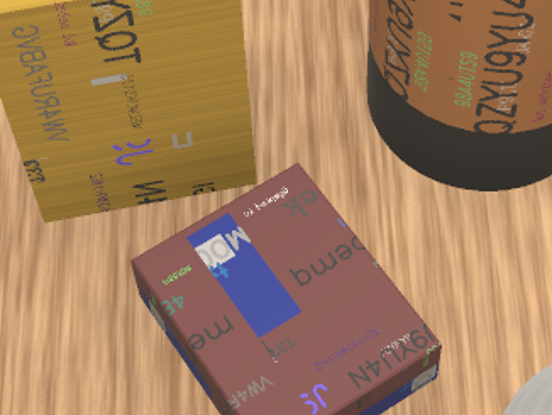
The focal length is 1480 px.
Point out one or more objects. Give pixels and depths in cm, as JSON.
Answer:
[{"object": "box", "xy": [110, 16], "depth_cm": 44.4}]

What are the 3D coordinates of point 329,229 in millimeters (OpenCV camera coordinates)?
(18, 7, 504)

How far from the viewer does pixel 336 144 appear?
55.5 centimetres

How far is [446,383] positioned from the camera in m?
0.507

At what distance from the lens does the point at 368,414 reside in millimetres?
493

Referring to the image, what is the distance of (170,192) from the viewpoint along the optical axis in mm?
540

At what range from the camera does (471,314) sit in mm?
519

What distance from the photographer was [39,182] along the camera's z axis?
0.517 metres

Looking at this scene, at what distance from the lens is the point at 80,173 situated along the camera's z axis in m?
0.517

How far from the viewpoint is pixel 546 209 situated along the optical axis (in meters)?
0.538
